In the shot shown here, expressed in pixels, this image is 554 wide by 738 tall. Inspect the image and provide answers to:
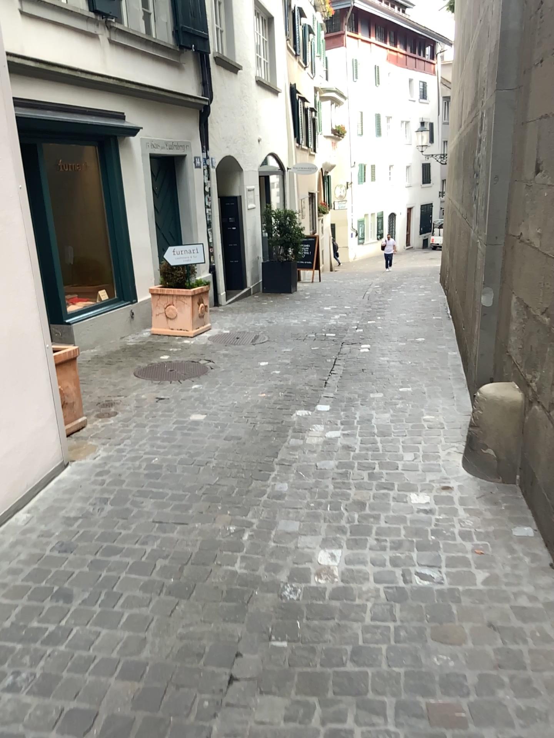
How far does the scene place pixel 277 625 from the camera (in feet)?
7.19

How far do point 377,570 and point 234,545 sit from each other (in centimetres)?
65

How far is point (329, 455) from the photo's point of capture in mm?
3643

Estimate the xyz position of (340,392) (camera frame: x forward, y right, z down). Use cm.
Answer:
(482, 51, 24)

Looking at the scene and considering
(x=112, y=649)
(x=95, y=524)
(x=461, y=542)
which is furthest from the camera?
(x=95, y=524)

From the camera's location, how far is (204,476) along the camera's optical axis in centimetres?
342

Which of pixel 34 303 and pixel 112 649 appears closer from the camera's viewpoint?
pixel 112 649

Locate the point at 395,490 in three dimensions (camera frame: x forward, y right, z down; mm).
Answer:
(3152, 614, 664)

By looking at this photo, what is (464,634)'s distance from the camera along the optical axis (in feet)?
6.82

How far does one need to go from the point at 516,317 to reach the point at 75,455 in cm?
269

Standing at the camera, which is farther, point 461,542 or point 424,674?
point 461,542

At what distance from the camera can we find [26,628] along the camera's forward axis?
2.19 meters

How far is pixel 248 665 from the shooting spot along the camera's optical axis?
2004 mm

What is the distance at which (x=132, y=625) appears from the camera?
2197 millimetres

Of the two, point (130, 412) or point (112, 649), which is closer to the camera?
point (112, 649)

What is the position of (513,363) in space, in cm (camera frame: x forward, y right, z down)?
(352, 136, 1)

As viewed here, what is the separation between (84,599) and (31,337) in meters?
1.38

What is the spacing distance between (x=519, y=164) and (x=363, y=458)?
185 centimetres

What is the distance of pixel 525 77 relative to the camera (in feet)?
10.7

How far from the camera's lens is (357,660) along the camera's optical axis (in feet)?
6.58

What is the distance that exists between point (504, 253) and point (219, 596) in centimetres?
250

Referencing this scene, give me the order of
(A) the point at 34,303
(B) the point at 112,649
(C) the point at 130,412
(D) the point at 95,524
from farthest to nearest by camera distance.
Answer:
(C) the point at 130,412, (A) the point at 34,303, (D) the point at 95,524, (B) the point at 112,649

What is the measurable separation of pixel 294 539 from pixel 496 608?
0.90m
